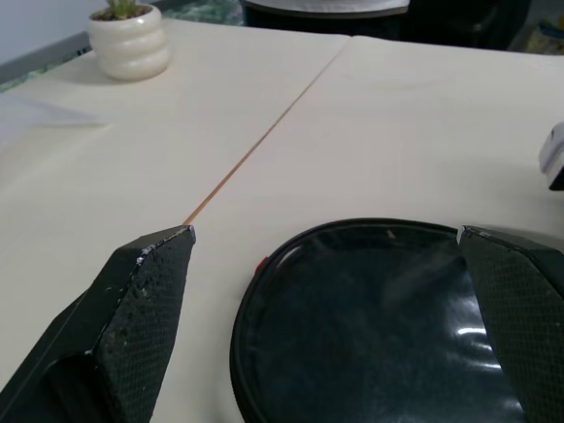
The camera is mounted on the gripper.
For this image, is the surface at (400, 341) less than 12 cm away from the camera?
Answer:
no
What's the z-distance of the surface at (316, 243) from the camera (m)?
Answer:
0.257 m
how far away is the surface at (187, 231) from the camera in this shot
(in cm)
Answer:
9.6 cm
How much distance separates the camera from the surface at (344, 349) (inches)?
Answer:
7.9 in
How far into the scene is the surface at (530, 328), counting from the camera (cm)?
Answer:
7.0 cm
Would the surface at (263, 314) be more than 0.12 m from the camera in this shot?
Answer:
yes
